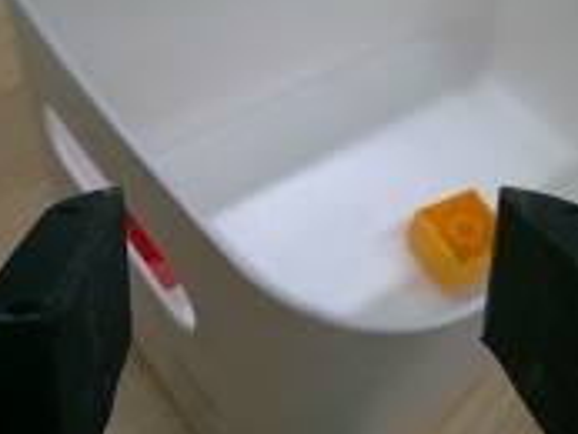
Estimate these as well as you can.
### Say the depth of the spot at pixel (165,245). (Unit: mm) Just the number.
173

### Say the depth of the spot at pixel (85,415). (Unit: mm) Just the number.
82

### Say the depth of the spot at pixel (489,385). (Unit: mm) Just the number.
302

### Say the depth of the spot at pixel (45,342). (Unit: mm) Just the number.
70

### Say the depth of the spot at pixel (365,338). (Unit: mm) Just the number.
142

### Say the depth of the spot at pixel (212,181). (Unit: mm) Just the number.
330

